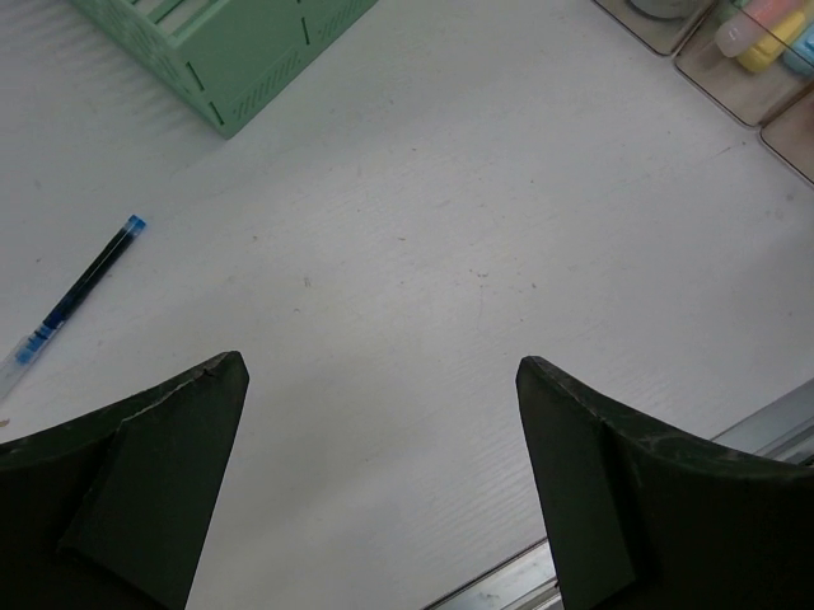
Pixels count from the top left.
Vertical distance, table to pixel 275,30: 1.9 inches
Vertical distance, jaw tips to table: 6.2 inches
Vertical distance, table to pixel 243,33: 2.5 inches
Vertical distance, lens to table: 12.1 inches
